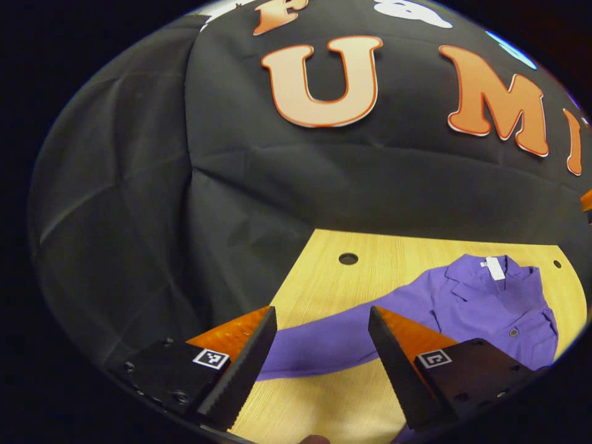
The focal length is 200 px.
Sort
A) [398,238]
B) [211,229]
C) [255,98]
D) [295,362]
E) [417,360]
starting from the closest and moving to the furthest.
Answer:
[417,360] < [295,362] < [255,98] < [398,238] < [211,229]

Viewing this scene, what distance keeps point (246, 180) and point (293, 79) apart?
1.309 ft

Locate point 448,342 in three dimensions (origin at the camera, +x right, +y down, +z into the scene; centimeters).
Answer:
(8.2, 7.7, 6.4)

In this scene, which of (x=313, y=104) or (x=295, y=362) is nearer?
(x=295, y=362)

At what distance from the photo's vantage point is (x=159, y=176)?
507 mm

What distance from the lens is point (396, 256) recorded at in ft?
1.736

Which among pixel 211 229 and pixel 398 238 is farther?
pixel 211 229

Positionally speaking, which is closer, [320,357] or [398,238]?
[320,357]

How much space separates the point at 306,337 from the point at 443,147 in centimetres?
59.9

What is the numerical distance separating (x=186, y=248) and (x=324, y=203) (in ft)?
1.738

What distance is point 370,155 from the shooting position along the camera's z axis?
1.533 ft

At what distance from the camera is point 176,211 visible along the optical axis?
1.948 ft

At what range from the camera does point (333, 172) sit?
541 mm

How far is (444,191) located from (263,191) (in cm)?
57.1

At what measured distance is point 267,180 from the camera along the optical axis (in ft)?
2.033

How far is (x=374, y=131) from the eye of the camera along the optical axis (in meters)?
0.419

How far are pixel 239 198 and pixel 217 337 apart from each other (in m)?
0.643

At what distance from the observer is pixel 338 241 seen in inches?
25.08

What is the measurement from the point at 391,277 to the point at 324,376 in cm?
33.4

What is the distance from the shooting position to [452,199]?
438 mm

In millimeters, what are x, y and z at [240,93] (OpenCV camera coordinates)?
(-186, -444, 465)

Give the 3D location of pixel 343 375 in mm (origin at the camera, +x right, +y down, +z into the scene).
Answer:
(73, 316, 246)

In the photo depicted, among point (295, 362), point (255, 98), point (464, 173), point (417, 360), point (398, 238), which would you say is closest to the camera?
point (417, 360)
